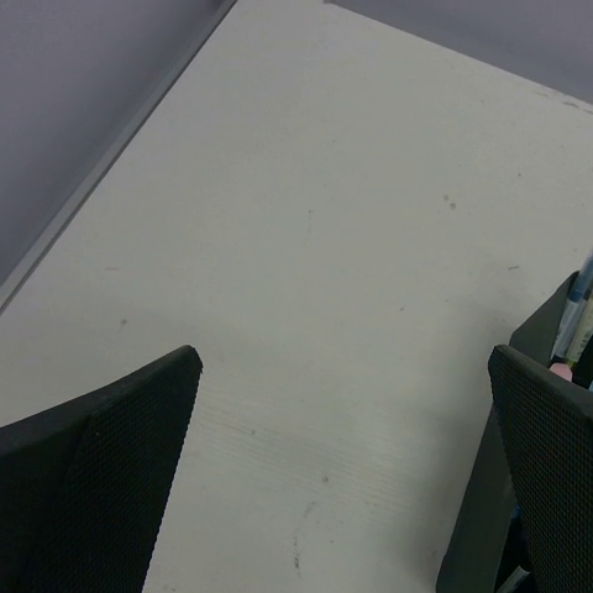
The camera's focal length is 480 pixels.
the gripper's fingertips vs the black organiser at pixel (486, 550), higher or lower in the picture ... higher
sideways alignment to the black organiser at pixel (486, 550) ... right: 7.8cm
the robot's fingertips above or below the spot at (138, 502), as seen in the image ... above
